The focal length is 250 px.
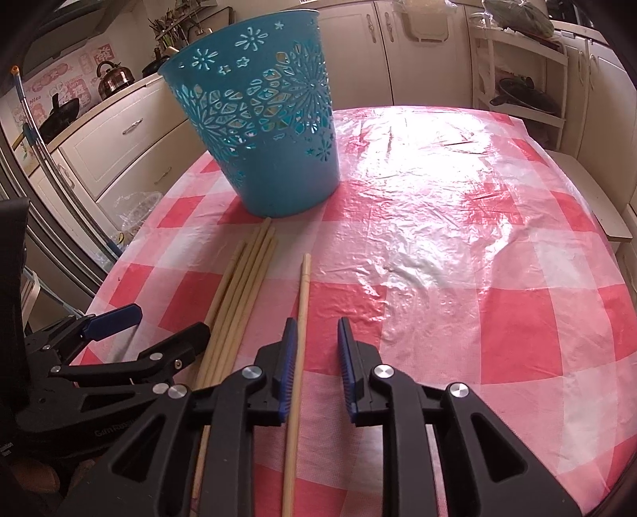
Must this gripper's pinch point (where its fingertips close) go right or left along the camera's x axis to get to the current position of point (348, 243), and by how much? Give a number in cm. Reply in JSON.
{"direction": "right", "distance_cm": 2.0}

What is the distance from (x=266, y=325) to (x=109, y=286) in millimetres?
227

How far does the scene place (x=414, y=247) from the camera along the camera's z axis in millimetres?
154

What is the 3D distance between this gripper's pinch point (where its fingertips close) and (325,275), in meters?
0.042

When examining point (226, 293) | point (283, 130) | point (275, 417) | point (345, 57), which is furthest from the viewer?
point (345, 57)

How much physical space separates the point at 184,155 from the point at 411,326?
58.49 inches

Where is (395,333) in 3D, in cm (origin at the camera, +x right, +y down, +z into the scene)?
(4.0, 3.5, 12.1)

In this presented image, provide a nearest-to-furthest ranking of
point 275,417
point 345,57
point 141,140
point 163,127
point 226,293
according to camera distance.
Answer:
point 275,417, point 226,293, point 345,57, point 141,140, point 163,127

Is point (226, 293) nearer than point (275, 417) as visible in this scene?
No

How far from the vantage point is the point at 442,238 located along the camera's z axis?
152 millimetres

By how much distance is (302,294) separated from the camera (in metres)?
0.150

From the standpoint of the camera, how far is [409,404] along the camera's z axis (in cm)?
6.1

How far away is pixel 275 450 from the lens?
94 mm

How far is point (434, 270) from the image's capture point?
0.454ft

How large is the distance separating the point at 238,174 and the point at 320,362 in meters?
0.147

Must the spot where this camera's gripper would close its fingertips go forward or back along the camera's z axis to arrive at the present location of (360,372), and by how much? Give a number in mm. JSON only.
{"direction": "back", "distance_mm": 50}

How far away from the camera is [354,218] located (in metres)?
0.186

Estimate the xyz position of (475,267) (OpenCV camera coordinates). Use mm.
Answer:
(98, 1, 131)

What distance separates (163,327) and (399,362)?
0.170m

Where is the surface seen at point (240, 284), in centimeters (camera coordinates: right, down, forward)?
(-5.6, 1.3, 16.9)

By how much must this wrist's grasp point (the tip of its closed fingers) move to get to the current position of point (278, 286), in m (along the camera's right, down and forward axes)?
(-0.028, -0.023, 0.032)

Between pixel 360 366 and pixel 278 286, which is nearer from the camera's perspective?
pixel 360 366

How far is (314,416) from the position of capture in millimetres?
104

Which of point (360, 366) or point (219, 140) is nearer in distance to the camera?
point (360, 366)

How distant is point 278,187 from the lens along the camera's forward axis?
0.181 metres

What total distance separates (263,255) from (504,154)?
278 millimetres

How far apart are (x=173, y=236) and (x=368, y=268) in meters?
0.212
